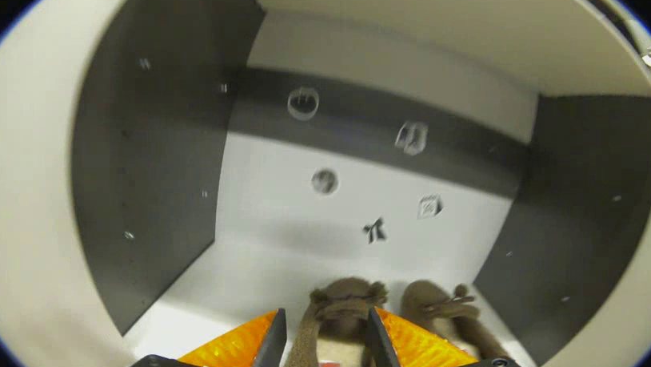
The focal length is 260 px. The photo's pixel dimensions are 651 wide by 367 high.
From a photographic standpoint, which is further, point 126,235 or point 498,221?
point 498,221

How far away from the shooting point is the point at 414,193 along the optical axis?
0.373 meters

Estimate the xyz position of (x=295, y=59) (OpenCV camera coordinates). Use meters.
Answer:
(-0.045, -0.202, 0.327)

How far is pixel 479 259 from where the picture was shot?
400 millimetres

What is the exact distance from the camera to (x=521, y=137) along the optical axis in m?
0.328

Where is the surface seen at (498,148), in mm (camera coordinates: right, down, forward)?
(274, -69, 338)

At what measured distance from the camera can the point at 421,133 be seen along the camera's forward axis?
34.3cm

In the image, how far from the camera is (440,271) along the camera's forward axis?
41.3 cm

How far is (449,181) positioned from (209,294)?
39.9 centimetres

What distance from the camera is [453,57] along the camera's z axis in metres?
0.302

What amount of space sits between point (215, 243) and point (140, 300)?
0.225 m

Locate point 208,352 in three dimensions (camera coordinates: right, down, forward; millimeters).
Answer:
(-52, 79, 77)

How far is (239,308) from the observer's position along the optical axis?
0.285 m

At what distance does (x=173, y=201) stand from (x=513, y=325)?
0.510 m

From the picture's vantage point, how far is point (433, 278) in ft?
1.378

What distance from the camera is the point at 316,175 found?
376 millimetres

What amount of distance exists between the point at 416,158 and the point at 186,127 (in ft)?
1.009

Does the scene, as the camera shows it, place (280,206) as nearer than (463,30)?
No

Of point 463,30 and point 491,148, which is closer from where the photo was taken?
point 463,30

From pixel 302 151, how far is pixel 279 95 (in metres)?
0.099

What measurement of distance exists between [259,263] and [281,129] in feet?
0.800
